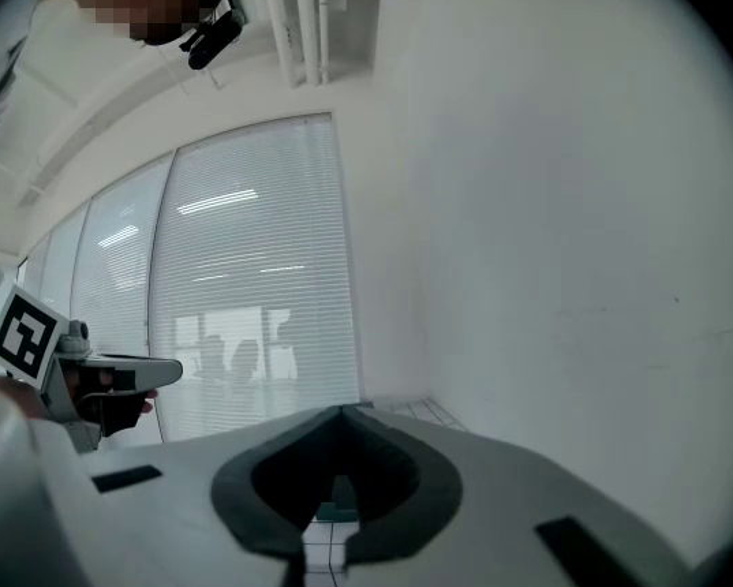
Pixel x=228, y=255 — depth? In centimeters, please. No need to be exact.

80cm.

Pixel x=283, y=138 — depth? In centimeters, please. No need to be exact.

93cm.

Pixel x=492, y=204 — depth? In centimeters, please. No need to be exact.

40cm.

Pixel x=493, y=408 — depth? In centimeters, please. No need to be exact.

41cm.

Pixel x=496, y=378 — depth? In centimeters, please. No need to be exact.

41cm.

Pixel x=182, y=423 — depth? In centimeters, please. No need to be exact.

63cm.

